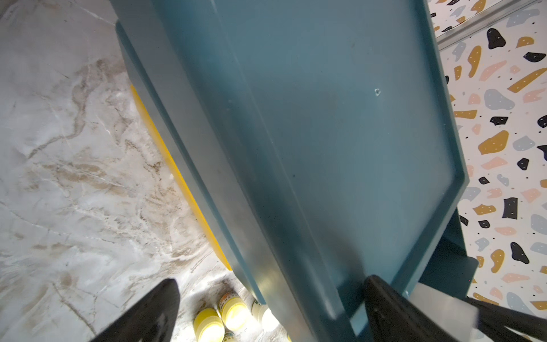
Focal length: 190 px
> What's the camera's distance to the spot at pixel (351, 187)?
Around 92 millimetres.
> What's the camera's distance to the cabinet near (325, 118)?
Around 84 millimetres.
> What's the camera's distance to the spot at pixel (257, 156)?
Around 62 millimetres.
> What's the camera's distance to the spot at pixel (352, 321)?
Around 85 millimetres.
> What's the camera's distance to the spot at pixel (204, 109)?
Around 62 millimetres.
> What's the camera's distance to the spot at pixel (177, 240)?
Around 253 millimetres.
